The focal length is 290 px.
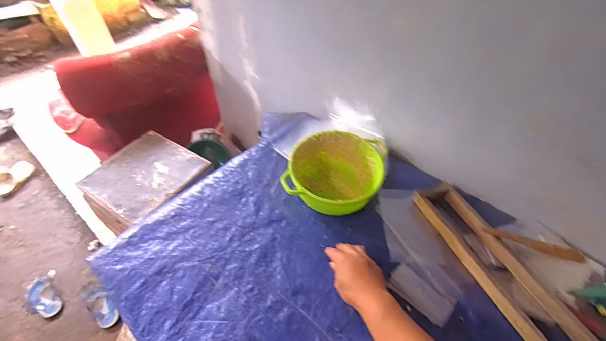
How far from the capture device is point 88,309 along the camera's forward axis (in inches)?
53.13

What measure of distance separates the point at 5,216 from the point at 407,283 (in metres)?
2.308

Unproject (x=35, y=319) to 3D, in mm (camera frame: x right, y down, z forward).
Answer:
(-1232, 687, 1356)

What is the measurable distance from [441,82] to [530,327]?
493mm

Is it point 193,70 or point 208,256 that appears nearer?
point 208,256

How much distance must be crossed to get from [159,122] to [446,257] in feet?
4.134

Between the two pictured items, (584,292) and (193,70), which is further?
(193,70)

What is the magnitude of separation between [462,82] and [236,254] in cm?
59.7

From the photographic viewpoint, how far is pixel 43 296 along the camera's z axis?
56.59 inches

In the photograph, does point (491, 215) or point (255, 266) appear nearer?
point (255, 266)

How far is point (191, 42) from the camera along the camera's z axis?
1199 mm

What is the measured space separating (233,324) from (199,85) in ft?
3.632

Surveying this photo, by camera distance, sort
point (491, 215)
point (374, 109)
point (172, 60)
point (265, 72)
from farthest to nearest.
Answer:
point (172, 60), point (265, 72), point (374, 109), point (491, 215)

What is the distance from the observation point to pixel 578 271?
1.935 ft

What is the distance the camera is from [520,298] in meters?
0.572

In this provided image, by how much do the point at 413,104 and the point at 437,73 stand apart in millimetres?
92

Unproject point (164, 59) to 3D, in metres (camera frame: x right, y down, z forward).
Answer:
(-0.550, -0.441, 1.170)

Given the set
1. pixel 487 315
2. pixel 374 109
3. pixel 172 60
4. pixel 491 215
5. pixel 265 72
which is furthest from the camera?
pixel 172 60

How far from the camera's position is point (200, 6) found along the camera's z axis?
3.407 feet

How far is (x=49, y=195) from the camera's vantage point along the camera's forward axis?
1853 mm

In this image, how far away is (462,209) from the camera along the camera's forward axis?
66.4 centimetres

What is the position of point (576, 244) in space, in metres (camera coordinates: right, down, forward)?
(0.570, 0.155, 0.614)

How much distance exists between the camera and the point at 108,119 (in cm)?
121.5
